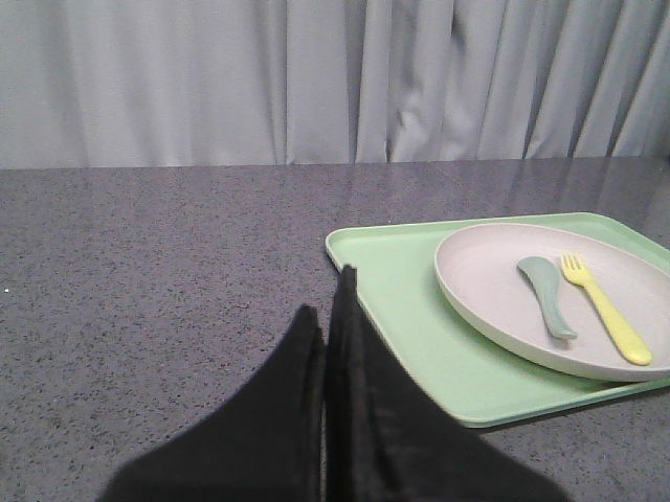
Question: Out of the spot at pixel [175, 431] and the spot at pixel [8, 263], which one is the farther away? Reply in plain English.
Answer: The spot at pixel [8, 263] sits farther back.

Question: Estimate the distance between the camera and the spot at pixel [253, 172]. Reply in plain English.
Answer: The spot at pixel [253, 172] sits about 70 centimeters away.

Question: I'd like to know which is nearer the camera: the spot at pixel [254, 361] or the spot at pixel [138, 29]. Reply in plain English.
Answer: The spot at pixel [254, 361] is the nearer one.

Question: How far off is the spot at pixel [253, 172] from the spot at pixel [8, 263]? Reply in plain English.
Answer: Roughly 32 centimeters.

